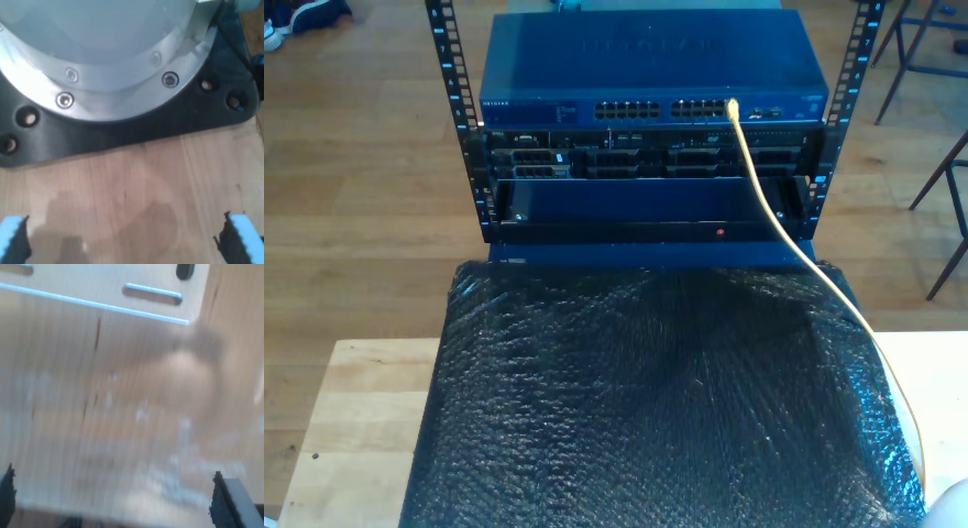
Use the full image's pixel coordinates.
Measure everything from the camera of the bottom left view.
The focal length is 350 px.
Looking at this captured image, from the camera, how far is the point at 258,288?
19.2 centimetres

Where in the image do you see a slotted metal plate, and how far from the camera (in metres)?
(82,285), 0.179 metres

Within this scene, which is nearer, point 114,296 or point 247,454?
point 114,296

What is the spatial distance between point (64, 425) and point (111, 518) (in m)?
0.061

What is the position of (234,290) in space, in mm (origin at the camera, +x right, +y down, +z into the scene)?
(54, -56, 190)

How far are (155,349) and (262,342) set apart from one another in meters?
0.058

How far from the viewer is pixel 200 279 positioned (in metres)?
0.183

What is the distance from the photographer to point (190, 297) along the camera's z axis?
18.4cm

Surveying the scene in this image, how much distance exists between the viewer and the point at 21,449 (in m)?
0.193

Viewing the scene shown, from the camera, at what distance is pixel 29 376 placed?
0.616 feet

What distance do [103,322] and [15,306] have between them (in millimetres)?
46

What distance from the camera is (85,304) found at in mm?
183

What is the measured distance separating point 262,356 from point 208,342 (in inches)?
1.23

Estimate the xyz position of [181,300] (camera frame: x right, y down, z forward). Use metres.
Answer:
(0.026, -0.050, 0.184)

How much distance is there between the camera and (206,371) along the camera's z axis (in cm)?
19.6

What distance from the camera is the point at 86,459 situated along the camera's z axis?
0.646 ft
